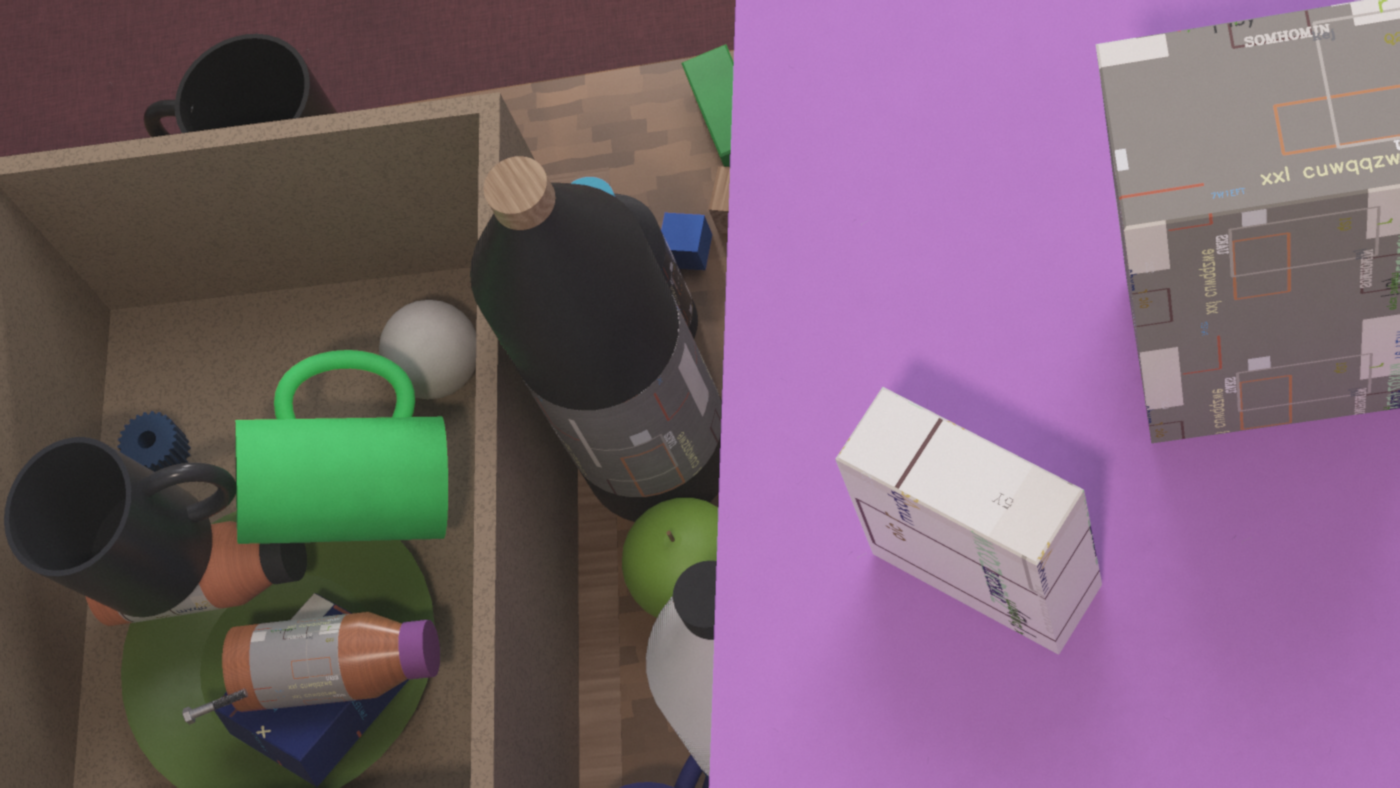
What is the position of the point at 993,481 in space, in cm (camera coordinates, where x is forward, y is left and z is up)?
(80.1, -8.8, -2.6)

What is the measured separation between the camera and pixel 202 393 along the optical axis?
1.58m

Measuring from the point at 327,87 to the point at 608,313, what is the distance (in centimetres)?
124.8

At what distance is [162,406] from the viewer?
158.1 centimetres

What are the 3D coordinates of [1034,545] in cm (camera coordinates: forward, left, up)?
(79.0, -9.9, -4.5)

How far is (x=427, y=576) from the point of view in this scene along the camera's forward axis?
4.920 feet

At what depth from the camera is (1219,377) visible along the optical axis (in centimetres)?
84.0

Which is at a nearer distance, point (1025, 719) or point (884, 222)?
point (1025, 719)

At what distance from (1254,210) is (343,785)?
83.7 centimetres

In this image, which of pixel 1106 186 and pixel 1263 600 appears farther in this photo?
pixel 1106 186

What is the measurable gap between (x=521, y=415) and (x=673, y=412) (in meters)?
0.08

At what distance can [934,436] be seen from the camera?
2.660 ft

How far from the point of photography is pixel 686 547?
4.628 feet

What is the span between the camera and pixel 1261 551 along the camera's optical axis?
0.86 m

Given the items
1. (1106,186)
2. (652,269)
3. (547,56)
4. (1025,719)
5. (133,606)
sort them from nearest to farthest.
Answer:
(1025,719) → (1106,186) → (652,269) → (133,606) → (547,56)

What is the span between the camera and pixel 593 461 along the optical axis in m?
1.42

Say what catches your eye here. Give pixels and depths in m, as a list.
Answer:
- bottle (326, 659): 1.386 m

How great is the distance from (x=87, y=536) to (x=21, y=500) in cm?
6.6
